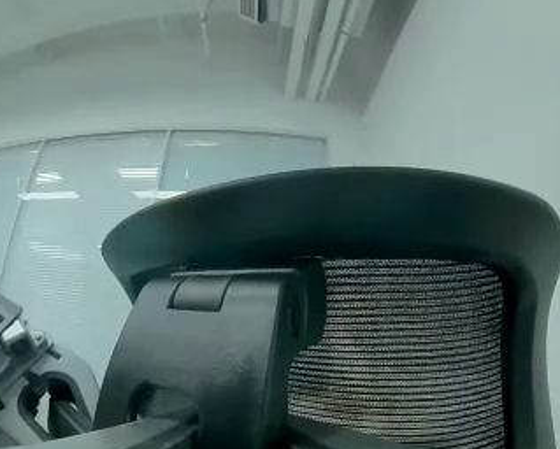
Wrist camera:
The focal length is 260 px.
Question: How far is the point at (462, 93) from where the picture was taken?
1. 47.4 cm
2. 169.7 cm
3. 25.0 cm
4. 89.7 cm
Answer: 4

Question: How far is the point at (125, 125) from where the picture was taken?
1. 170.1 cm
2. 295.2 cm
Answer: 1

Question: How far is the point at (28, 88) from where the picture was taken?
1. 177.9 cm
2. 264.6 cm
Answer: 1

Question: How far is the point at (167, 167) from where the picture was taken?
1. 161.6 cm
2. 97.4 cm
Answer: 1

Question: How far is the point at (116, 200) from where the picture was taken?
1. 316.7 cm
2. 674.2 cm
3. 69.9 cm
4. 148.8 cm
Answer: 4

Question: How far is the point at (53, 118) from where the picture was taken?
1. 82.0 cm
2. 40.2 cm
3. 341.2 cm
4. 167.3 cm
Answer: 4

